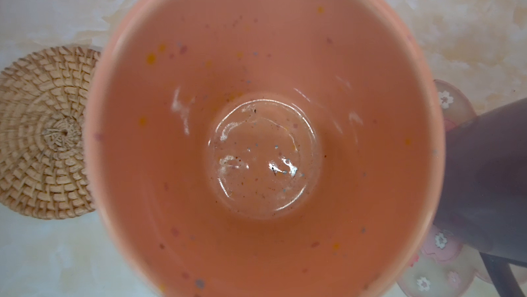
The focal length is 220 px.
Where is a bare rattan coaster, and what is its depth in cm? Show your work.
Position in the image: (26, 129)
Opposite edges: (31, 216), (36, 52)
Size in the image = sqrt((36 - 31)**2 + (216 - 52)**2) = 164 px
Actual size ~ 10.2 cm
Depth = focal length * actual size / size in the image = 220 * 10.2 / 164 = 13.7 cm
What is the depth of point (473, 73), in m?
0.188
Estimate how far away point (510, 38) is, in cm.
19.6
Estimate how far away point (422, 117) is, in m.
0.063
